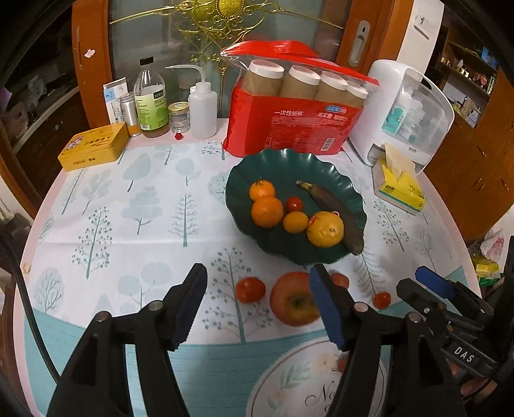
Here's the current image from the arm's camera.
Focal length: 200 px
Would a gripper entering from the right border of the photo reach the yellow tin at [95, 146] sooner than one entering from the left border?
No.
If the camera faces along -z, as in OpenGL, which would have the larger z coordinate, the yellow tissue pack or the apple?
The apple.
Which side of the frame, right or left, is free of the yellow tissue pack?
Left.
